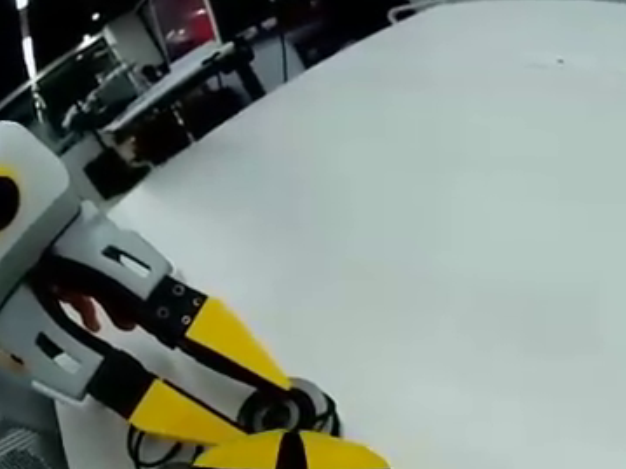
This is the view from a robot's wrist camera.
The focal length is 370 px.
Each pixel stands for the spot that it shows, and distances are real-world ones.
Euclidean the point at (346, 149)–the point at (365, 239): 13 centimetres
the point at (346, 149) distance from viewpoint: 32 centimetres
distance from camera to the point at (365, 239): 22 centimetres
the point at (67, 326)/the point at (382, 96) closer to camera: The point at (67, 326)
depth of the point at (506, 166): 22 centimetres
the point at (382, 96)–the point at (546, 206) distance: 26 centimetres
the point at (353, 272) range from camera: 20 centimetres
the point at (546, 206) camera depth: 18 centimetres
